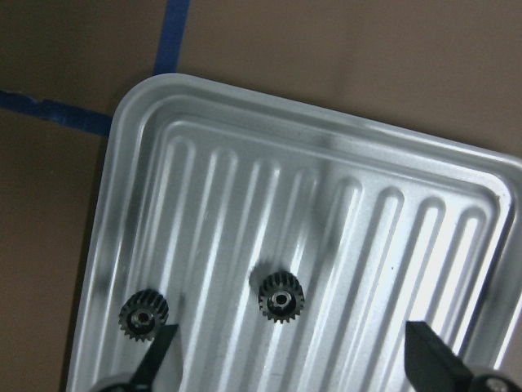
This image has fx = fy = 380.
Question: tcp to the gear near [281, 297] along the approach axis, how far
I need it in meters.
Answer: 0.020 m

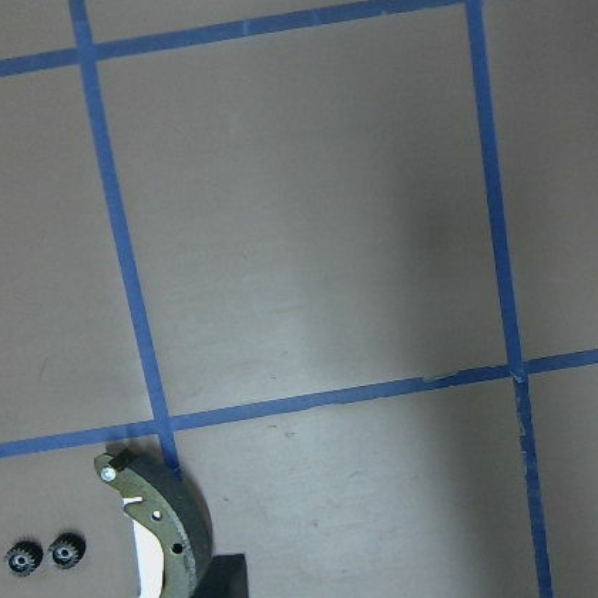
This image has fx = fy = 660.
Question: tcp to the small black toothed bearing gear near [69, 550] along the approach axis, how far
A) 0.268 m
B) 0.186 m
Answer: A

